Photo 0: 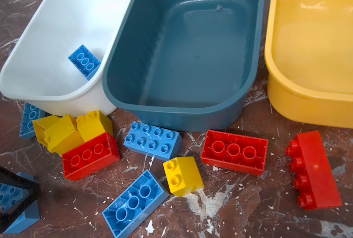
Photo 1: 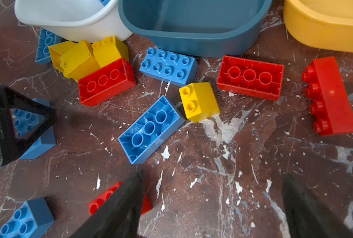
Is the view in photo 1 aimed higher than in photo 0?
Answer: no
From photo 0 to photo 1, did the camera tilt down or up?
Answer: down
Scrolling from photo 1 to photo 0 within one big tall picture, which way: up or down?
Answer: up
